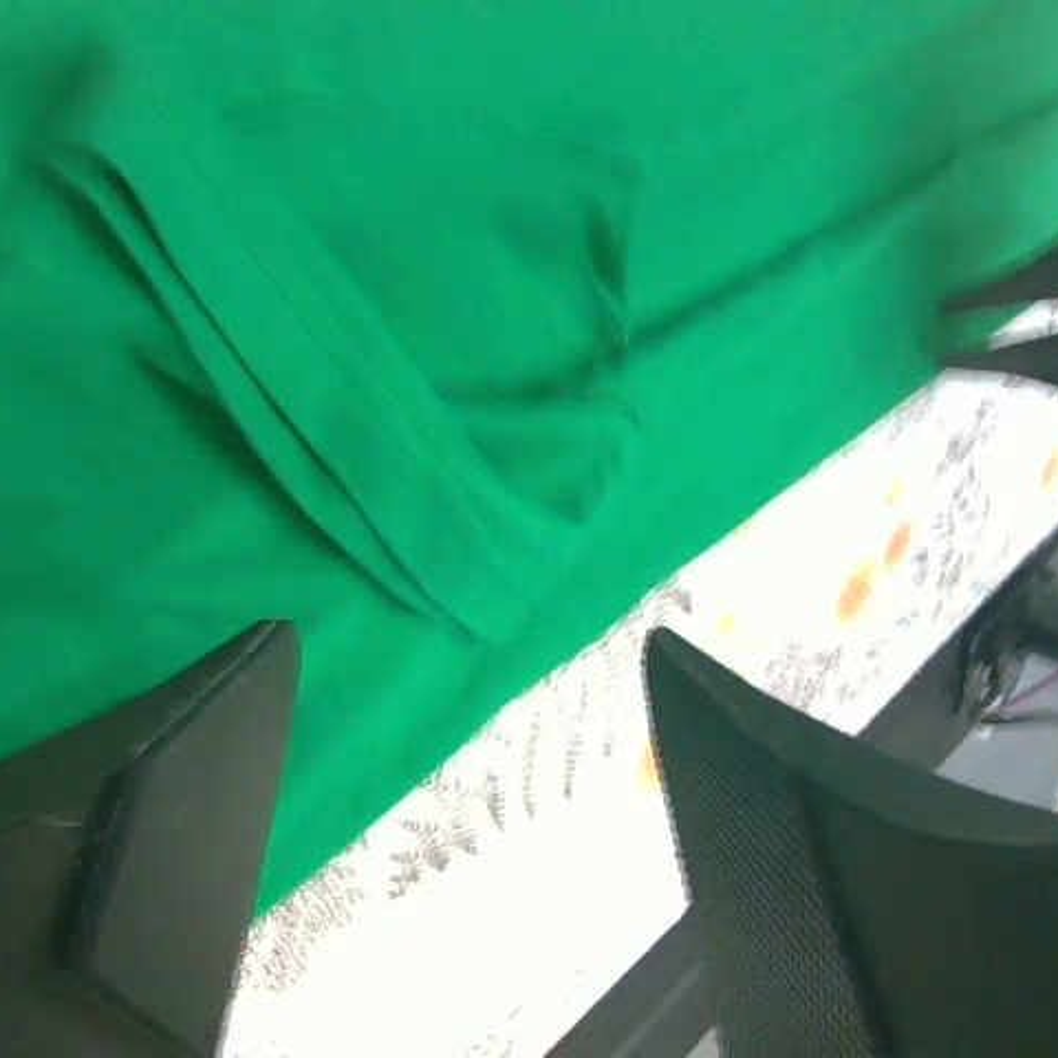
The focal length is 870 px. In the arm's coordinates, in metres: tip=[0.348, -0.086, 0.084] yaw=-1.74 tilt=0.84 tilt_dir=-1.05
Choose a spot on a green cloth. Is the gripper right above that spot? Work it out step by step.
Green cloth: pixel (395, 329)
Spot straight below the gripper: (275, 534)
Offset right in the picture ≈ 0.034 m
Offset up in the picture ≈ 0.042 m
Picture right, in the arm's axes = (cos(yaw), sin(yaw)) = (cos(-1.74), sin(-1.74)) = (-0.168, -0.986)
Picture up, in the arm's axes = (-sin(yaw), cos(yaw)) = (0.986, -0.168)
Move = offset right · picture right + offset up · picture up = 0.034 · (-0.168, -0.986) + 0.042 · (0.986, -0.168) = (0.036, -0.041) m
Target = tip + move = (0.348, -0.086) + (0.036, -0.041) = (0.384, -0.127) m
Distance to move = √(0.036² + (-0.041)²) = 0.055 m
Lined up (within 0.02 m)? 0.055 ≥ 0.02, so no
